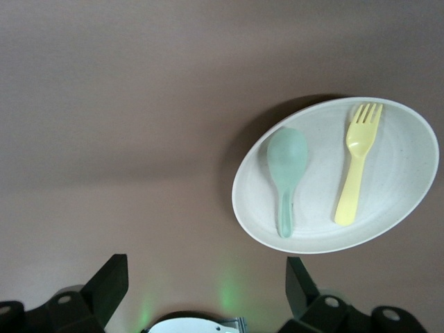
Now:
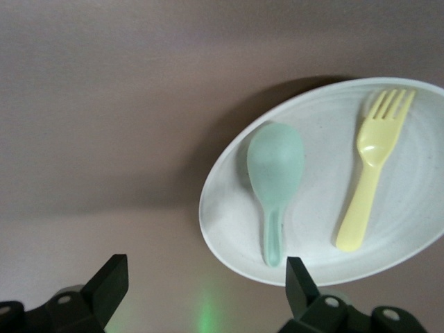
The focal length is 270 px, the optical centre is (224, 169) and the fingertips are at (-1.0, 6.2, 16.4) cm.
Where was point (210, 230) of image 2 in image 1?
[239, 207]
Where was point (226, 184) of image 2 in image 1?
[250, 173]
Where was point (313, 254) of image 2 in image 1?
[316, 228]
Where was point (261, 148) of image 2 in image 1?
[276, 146]
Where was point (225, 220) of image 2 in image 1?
[248, 201]
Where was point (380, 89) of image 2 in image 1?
[359, 103]
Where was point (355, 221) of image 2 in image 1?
[348, 201]
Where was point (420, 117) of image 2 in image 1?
[390, 121]
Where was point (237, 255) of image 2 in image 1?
[258, 228]
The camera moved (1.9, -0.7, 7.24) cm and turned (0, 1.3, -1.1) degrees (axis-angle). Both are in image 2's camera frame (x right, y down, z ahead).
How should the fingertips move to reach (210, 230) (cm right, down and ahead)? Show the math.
Same point in image 1: (239, 207)
Lens distortion: small
Corrected for the turn = (239, 207) rotated by (0, -1.3, 1.1) degrees = (232, 207)
Shift in y = 207 − 230 = -23 px
Pixels from centre = 207 − 169 = 38 px
Depth = (focal length × move down − pixels from centre × move ahead) ÷ shift = (270 × (-0.7) − 38 × 7.24) ÷ (-23) = (-189 − 275.12) ÷ (-23) = -464.12 ÷ (-23) = 20.2 cm
Right of the camera = (x − centre x) × depth ÷ focal length = (210 − 224) × 20.2 ÷ 270 = -1.0 cm
Down from the camera = (y − centre y) × depth ÷ focal length = (230 − 169) × 20.2 ÷ 270 = 4.6 cm
Offset = (right, down, depth) − fingertips = (-1.0, 4.6, 20.2) − (-1.0, 6.2, 16.4) = (0.0, -1.6, 3.8) cm
If I closed now, would that point be between the fingertips? no
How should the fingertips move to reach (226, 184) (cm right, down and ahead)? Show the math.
Same point in image 1: (250, 173)
Lens distortion: small
Corrected for the turn = (250, 173) rotated by (0, -1.3, 1.1) degrees = (244, 173)
Shift in x = 244 − 226 = 18 px
Pixels from centre = 244 − 224 = 20 px
Depth = (focal length × move right − pixels from centre × move ahead) ÷ shift = (270 × 1.9 − 20 × 7.24) ÷ 18 = (513 − 144.8) ÷ 18 = 368.2 ÷ 18 = 20.5 cm
Right of the camera = (x − centre x) × depth ÷ focal length = (226 − 224) × 20.5 ÷ 270 = 0.2 cm
Down from the camera = (y − centre y) × depth ÷ focal length = (184 − 169) × 20.5 ÷ 270 = 1.1 cm
Offset = (right, down, depth) − fingertips = (0.2, 1.1, 20.5) − (-1.0, 6.2, 16.4) = (1.2, -5.1, 4.1) cm
If I closed now, would that point be between the fingertips? no
